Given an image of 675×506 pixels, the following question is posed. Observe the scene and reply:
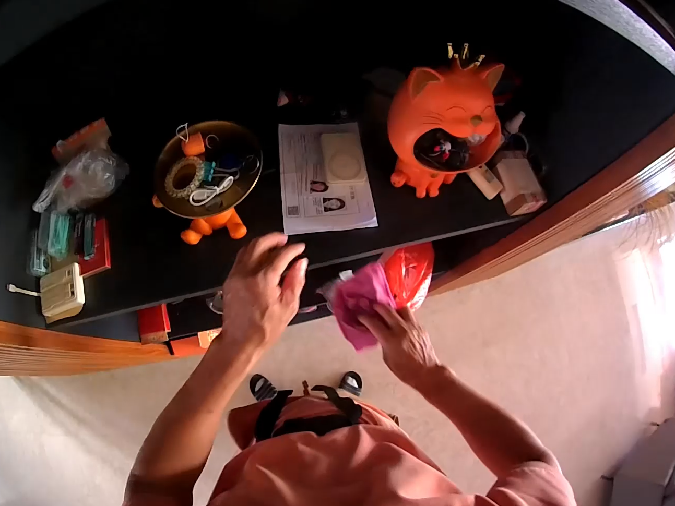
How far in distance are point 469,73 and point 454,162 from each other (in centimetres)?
14.0

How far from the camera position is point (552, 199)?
50.7 cm

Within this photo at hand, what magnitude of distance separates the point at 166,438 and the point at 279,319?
0.201 m

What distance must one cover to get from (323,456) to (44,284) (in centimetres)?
54.9

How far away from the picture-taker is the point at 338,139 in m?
0.524

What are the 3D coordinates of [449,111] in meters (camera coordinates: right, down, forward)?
(0.140, -0.177, 0.354)

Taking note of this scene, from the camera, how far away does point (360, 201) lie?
51.9 centimetres

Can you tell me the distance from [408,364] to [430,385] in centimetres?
4.8

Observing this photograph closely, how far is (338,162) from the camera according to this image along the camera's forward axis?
514 mm

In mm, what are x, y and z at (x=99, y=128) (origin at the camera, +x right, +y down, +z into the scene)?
(-440, -241, 443)

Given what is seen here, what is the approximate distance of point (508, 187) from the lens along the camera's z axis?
1.742 ft

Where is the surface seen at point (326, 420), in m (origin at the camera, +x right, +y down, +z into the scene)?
(-0.013, 0.229, 0.395)

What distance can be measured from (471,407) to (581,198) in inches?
16.48

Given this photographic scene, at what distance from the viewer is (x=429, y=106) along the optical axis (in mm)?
357

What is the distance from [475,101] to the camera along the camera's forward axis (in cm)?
35.0

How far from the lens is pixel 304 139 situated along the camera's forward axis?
0.549m

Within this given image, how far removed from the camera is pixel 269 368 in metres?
1.340
